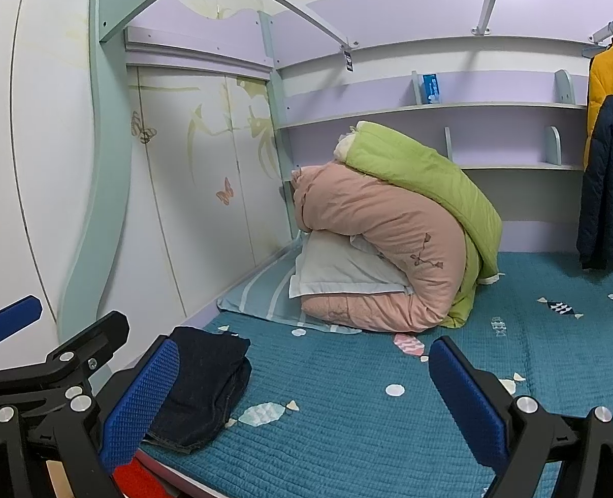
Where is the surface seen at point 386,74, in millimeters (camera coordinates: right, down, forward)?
(347, -753, 1174)

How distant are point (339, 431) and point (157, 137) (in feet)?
2.966

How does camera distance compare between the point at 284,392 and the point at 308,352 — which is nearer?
the point at 284,392

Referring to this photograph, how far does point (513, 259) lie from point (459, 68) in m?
0.830

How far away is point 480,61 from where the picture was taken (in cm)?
98.0

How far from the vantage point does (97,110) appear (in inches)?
23.57

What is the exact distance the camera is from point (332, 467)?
0.461 metres

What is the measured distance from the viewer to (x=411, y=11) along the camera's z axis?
987 millimetres

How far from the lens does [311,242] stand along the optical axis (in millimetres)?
973

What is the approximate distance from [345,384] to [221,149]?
884mm

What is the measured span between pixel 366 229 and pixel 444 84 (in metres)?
0.778

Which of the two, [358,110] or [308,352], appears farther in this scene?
[358,110]

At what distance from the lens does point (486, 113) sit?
40.02 inches

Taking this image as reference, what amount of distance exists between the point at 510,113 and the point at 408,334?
958mm

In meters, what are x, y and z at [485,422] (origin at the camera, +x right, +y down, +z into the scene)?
(0.050, 0.048, 0.067)

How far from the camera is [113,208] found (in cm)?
66.2

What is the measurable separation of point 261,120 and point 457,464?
4.541 ft

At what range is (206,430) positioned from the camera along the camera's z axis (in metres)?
0.490

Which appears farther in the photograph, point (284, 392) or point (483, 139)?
point (483, 139)

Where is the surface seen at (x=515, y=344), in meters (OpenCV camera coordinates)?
(0.555, 0.249, 0.664)

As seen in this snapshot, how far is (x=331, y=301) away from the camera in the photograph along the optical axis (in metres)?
0.874

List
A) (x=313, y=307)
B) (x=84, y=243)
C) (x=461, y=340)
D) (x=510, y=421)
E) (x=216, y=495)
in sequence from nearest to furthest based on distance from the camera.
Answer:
1. (x=510, y=421)
2. (x=216, y=495)
3. (x=84, y=243)
4. (x=461, y=340)
5. (x=313, y=307)

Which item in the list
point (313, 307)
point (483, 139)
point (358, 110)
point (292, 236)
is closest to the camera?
point (313, 307)
